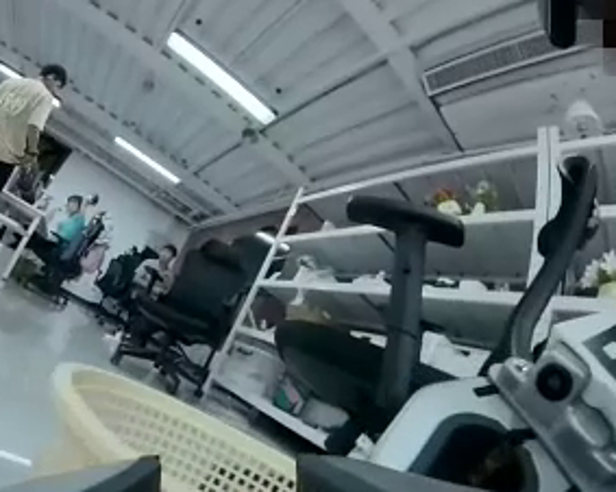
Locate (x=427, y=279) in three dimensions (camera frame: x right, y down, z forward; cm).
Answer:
(89.5, 23.5, 246.5)

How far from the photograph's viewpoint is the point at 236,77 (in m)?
2.854

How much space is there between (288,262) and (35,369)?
2.278 m

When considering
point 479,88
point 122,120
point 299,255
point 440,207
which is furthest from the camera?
point 122,120

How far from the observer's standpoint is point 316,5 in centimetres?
242.3

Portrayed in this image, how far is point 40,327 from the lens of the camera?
1.396 m

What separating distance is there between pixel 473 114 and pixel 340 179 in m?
1.840

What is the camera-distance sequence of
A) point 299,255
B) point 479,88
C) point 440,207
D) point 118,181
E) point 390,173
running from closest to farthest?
point 440,207
point 479,88
point 299,255
point 390,173
point 118,181

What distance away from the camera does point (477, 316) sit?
1561 millimetres

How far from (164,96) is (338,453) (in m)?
4.501

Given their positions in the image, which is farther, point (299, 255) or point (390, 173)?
point (390, 173)

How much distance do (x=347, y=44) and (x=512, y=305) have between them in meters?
2.387

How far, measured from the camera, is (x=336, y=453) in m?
0.708

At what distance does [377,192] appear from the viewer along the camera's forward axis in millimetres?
2503

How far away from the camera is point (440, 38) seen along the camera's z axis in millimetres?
2343

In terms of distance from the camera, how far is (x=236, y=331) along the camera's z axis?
2493 mm

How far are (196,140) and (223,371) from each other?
3.563 m

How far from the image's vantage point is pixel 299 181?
14.645ft

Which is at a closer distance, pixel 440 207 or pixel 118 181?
pixel 440 207

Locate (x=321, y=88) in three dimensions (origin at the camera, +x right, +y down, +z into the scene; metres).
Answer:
(0.161, -1.479, 3.051)

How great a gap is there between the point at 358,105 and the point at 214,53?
59.90 inches

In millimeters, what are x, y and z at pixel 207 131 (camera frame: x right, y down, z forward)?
(-1326, -1622, 4365)
